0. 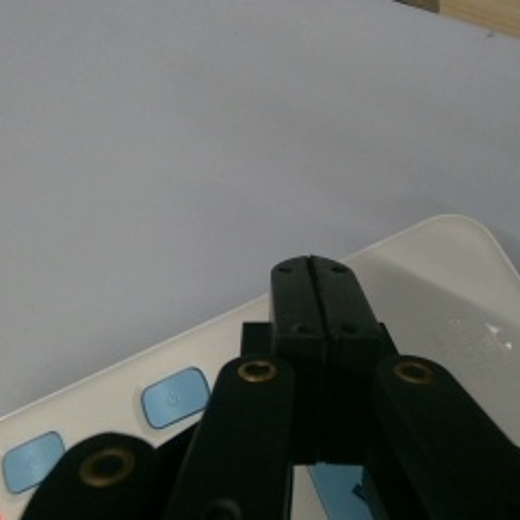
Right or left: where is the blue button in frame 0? left
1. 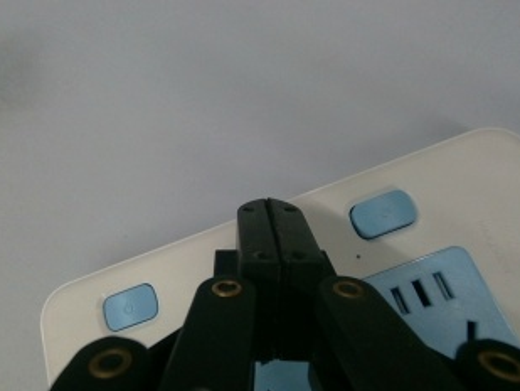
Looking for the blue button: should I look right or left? left
